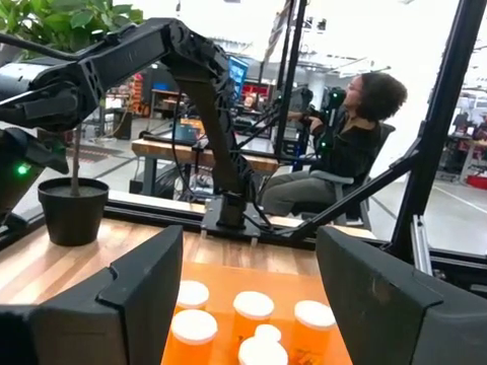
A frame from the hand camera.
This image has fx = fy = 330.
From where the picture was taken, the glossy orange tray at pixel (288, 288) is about 475 mm away.
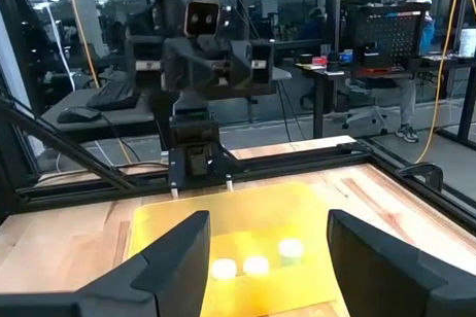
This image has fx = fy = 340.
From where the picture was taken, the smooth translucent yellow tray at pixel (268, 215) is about 526 mm away.
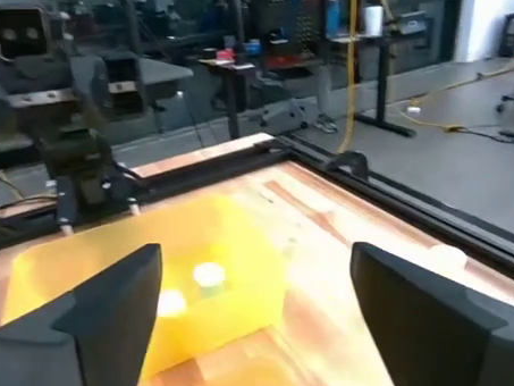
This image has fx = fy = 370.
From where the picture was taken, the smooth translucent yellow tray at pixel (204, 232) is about 491 mm away.
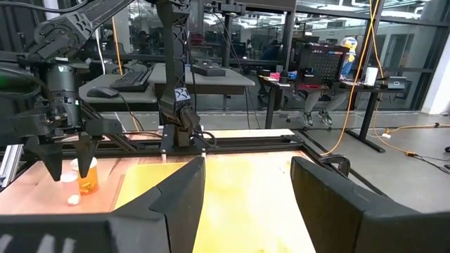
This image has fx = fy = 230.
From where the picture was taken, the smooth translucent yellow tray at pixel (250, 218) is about 431 mm away.
